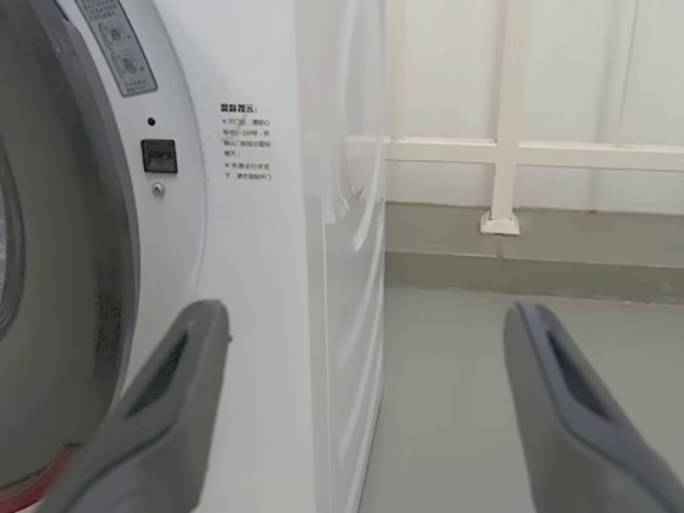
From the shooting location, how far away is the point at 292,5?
0.384 metres

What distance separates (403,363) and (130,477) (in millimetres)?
1014

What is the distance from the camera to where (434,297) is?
1277 millimetres

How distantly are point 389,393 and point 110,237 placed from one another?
665 mm

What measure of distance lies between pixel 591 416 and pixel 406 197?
1.399 metres

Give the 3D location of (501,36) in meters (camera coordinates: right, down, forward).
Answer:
(0.290, -0.406, 1.296)

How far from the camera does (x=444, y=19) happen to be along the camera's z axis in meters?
1.308

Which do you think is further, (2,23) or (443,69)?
(443,69)

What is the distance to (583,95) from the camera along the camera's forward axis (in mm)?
1338

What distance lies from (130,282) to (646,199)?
4.160ft

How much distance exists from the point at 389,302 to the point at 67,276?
878 millimetres

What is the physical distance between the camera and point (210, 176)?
0.429 metres

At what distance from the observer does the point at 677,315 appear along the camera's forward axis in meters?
1.210

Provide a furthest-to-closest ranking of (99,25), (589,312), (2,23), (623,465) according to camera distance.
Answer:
(589,312) → (99,25) → (2,23) → (623,465)

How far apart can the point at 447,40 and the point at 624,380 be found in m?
0.692

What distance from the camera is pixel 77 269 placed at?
0.410 metres

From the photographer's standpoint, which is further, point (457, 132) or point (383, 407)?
point (457, 132)

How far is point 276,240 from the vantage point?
1.438 ft

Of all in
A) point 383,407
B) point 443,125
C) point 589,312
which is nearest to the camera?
point 383,407

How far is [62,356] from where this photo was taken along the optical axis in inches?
17.31

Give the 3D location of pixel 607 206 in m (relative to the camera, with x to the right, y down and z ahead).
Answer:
(0.544, -0.104, 1.451)

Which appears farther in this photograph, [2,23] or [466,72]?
[466,72]

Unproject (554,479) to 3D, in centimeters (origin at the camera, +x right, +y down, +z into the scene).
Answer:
(2.5, 2.7, 8.4)
